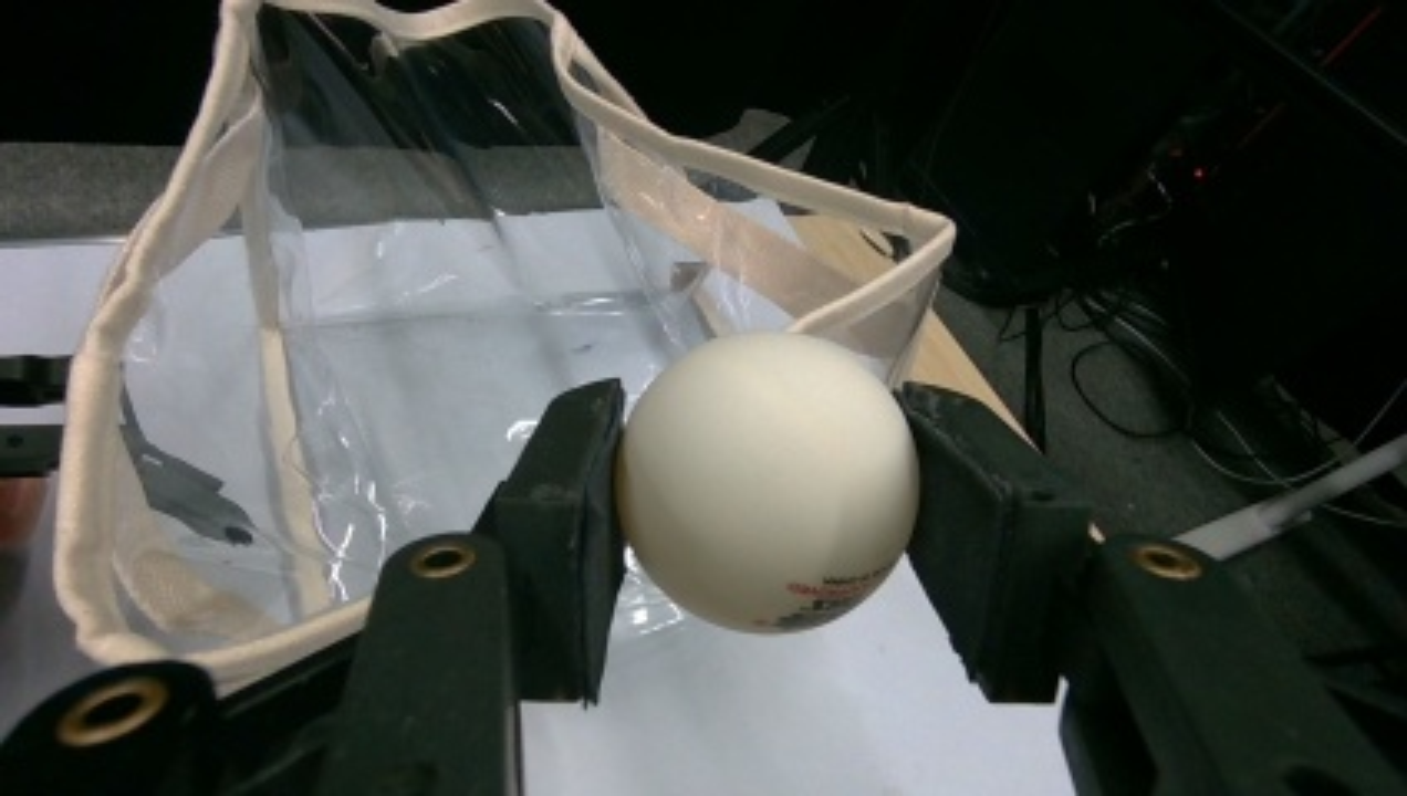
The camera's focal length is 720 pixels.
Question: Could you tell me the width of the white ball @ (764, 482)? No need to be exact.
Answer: 4 centimetres

